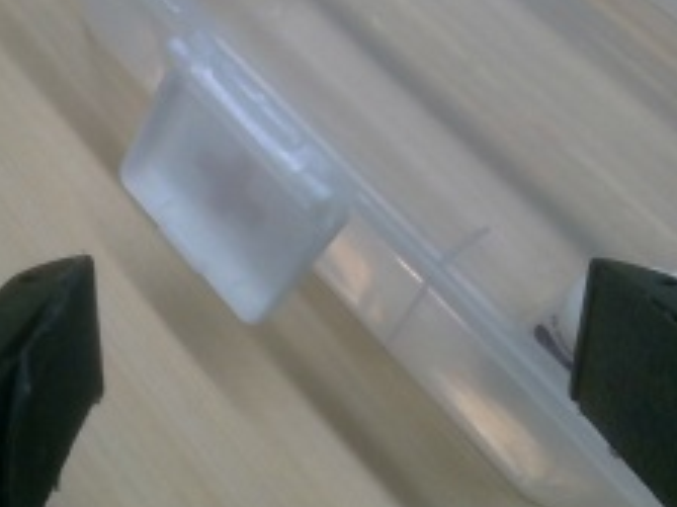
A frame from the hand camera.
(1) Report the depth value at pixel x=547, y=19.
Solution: Roughly 12.1 inches
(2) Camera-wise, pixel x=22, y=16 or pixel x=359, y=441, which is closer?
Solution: Pixel x=359, y=441
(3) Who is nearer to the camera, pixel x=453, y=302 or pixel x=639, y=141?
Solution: Pixel x=453, y=302
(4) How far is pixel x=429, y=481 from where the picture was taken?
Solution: Roughly 9.4 inches
